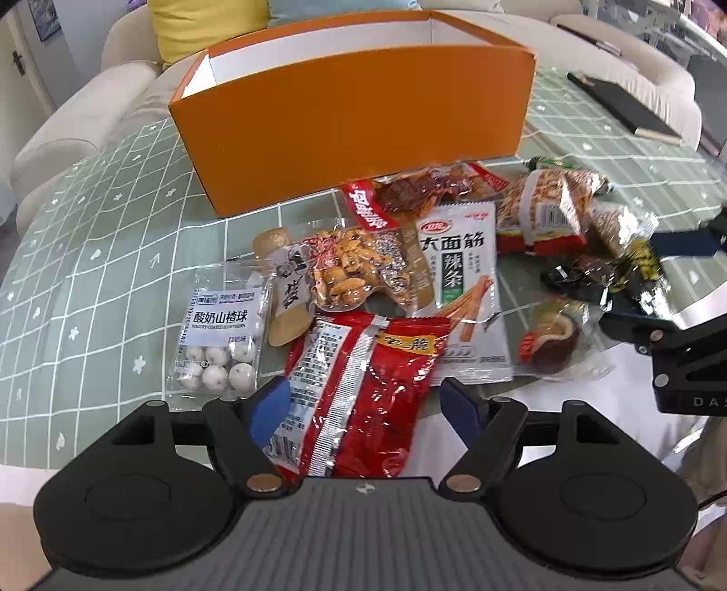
* **distance between the surface at (101, 417) and the surface at (236, 298):** 14.0 cm
* **the surface at (302, 278) camera distance:** 20.4 cm
* **the surface at (551, 361) z-depth:** 16.1 cm
